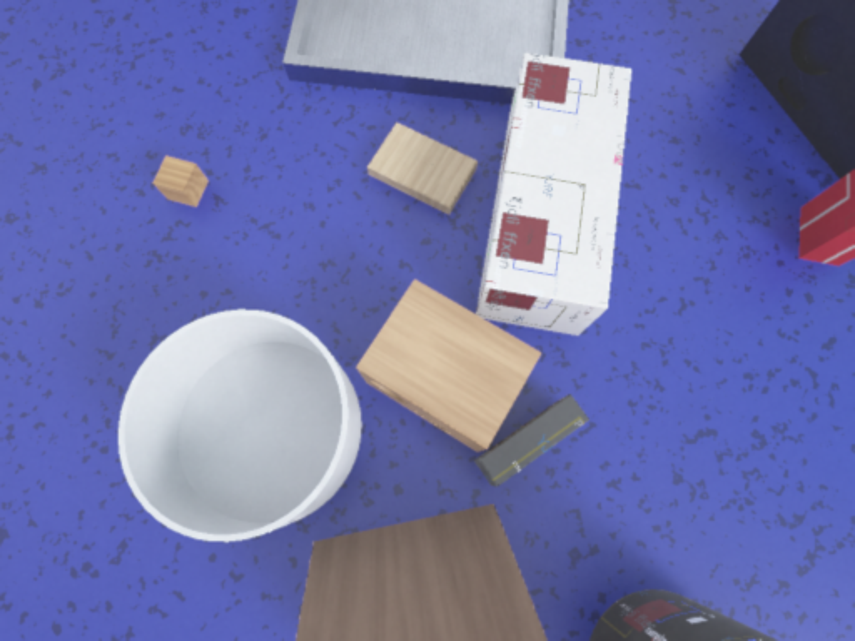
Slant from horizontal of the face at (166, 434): 89°
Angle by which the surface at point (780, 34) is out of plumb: 0°
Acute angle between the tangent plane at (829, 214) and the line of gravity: 0°
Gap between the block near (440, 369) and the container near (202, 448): 0.7 centimeters
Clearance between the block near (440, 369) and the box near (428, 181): 5.8 centimeters
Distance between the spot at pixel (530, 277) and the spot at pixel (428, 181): 9.7 centimeters
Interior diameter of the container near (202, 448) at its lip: 9.3 centimeters
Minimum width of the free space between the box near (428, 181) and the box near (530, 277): 1.4 centimeters
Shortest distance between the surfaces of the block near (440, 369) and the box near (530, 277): 1.1 centimeters
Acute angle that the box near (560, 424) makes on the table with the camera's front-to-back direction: 56°
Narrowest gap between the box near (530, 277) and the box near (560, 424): 3.7 centimeters
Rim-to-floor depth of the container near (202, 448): 4.9 centimeters
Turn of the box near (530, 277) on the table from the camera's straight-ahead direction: 11°
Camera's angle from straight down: 16°
